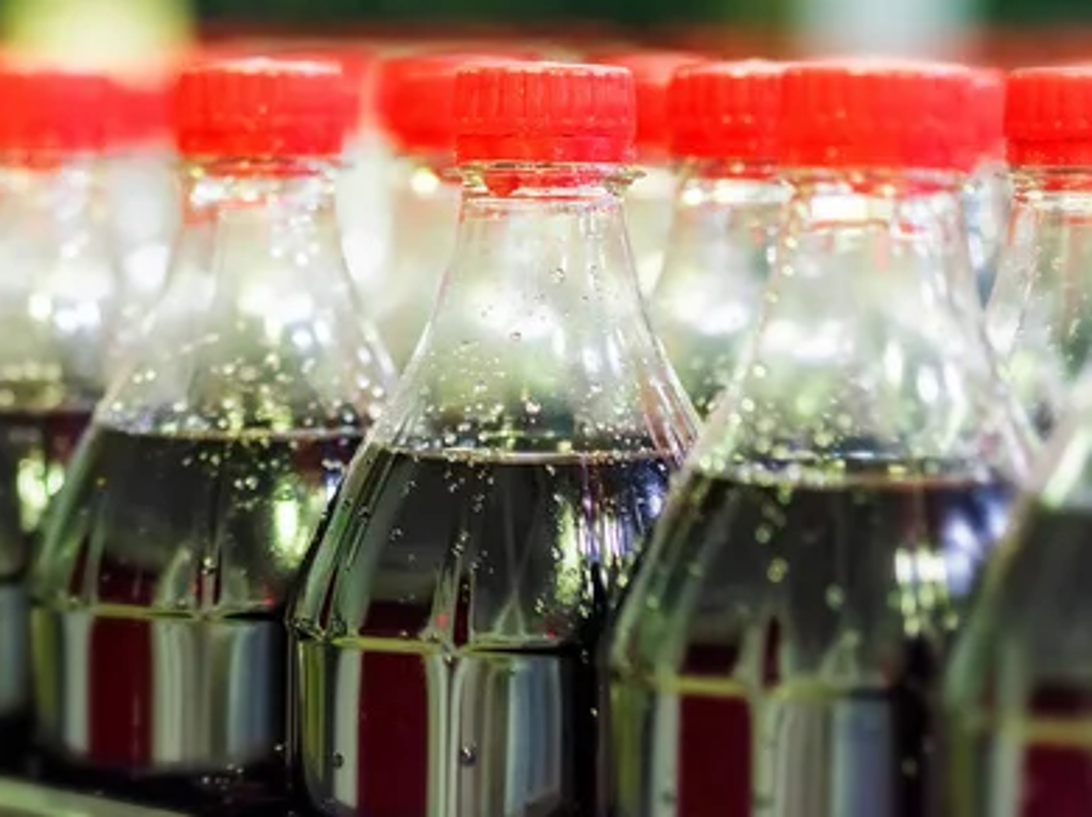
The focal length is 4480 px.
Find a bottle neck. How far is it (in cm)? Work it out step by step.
Position in the image: (869, 342)
Edge pixels: (858, 477), (886, 174)
Size in the image = √((886 - 858)² + (477 - 174)²) = 304 px
Physical size ≈ 4.7 cm
Distance = focal length × physical size / size in the image = 4480 × 4.7 / 304 = 69.3 cm
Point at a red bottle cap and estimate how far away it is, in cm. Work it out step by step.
Position in the image: (880, 116)
Edge pixels: (785, 113), (975, 116)
Size in the image = √((975 - 785)² + (116 - 113)²) = 190 px
Physical size ≈ 2.9 cm
Distance = focal length × physical size / size in the image = 4480 × 2.9 / 190 = 68.4 cm
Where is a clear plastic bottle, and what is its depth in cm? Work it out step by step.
Position in the image: (211, 460)
Edge pixels: (138, 790), (301, 62)
Size in the image = √((301 - 138)² + (790 - 62)²) = 746 px
Physical size ≈ 12.7 cm
Distance = focal length × physical size / size in the image = 4480 × 12.7 / 746 = 76.3 cm
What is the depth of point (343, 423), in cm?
77.1
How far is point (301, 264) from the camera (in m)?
0.782
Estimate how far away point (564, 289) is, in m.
0.733
